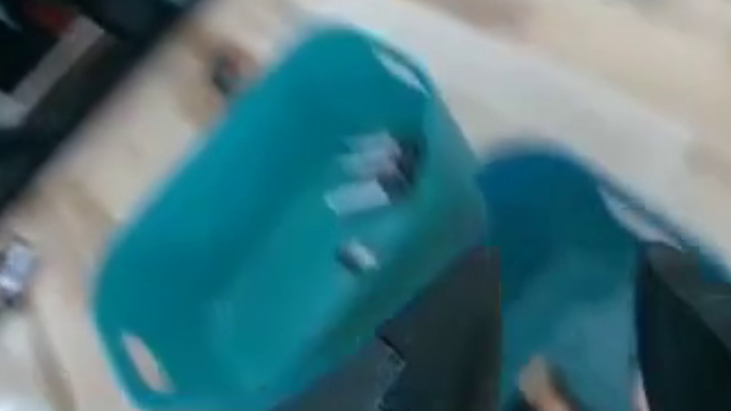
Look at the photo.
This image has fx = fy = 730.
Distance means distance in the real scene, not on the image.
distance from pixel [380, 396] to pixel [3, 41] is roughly 113.9cm
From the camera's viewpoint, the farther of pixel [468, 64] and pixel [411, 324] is pixel [468, 64].
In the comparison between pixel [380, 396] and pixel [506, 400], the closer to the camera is pixel [380, 396].
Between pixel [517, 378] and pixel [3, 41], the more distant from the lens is pixel [3, 41].
